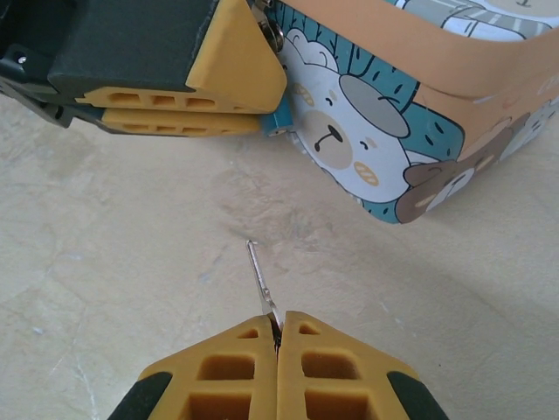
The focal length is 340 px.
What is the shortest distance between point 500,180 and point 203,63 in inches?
6.29

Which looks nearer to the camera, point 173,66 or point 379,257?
point 173,66

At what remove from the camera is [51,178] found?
10.38 inches

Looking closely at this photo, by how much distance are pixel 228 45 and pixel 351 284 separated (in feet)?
0.41

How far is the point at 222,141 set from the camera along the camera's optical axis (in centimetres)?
23.4

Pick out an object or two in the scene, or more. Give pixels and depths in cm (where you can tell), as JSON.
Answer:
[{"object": "tiny teal padlock", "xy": [281, 118], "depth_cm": 13.6}, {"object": "cartoon-animal tin", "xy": [410, 131]}, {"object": "small silver key", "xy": [259, 276]}]

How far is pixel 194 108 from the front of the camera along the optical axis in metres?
0.12

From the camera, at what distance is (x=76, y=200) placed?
0.809ft

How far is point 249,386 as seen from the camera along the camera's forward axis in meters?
0.06

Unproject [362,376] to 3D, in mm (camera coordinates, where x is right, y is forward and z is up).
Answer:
(15, 63, -31)

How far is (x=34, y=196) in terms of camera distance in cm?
26.0

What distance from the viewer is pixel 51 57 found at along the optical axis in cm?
8.8

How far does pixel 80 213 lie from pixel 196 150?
94mm

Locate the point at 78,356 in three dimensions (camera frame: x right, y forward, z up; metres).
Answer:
(-0.116, 0.194, -0.085)

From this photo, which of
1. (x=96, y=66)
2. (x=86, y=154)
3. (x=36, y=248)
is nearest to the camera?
(x=96, y=66)

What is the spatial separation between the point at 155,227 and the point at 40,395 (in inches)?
4.36

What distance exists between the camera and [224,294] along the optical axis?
0.614ft

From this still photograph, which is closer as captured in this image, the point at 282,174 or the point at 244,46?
the point at 244,46
